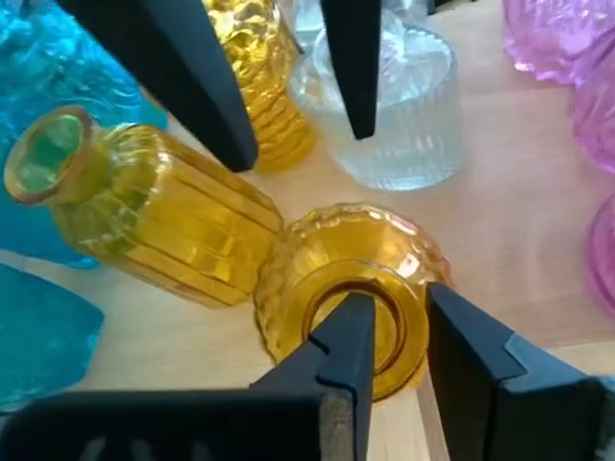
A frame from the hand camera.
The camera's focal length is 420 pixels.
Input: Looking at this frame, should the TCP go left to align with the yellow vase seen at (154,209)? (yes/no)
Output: yes
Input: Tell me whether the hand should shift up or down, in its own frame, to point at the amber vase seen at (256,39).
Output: up
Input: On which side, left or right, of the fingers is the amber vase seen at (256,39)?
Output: left
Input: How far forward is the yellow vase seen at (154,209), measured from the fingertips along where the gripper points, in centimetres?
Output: roughly 5.0 centimetres
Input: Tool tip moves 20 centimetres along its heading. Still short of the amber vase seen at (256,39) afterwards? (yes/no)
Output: no
